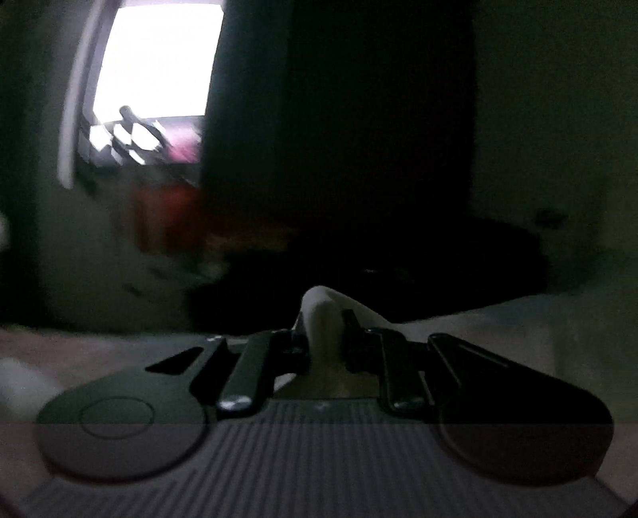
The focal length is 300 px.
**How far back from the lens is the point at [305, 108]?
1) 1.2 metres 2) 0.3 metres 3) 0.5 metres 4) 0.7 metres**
1

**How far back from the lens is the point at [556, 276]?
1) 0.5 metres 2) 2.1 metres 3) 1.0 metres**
3

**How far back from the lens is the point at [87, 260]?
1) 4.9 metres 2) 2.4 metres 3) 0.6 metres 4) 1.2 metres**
4

